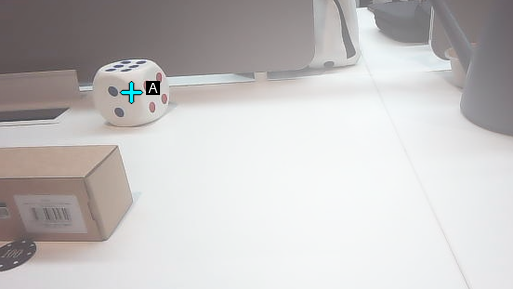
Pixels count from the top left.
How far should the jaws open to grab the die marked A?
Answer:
11.0 cm
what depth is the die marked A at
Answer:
59.9 cm
